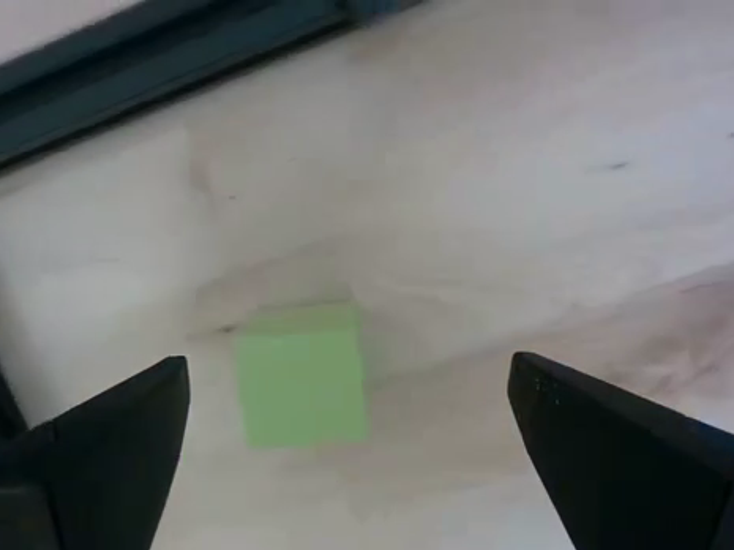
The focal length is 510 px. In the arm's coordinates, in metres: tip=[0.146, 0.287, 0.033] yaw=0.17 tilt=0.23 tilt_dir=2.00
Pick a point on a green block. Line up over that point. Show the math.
Green block: pixel (300, 376)
Spot straight below the gripper: (348, 366)
Gap right in the picture ≈ -0.011 m
Gap up in the picture ≈ -0.002 m
Picture right, in the arm's axes = (cos(yaw), sin(yaw)) = (cos(0.17), sin(0.17)) = (0.986, 0.169)
Picture up, in the arm's axes = (-sin(yaw), cos(yaw)) = (-0.169, 0.986)
Move = gap right · picture right + gap up · picture up = -0.011 · (0.986, 0.169) + (-0.002) · (-0.169, 0.986) = (-0.011, -0.004) m
Goal = tip + move = (0.146, 0.287) + (-0.011, -0.004) = (0.135, 0.283) m
Distance to move = √((-0.011)² + (-0.004)²) = 0.012 m
Lined up before the move (within 0.02 m)? 0.012 < 0.02, so yes
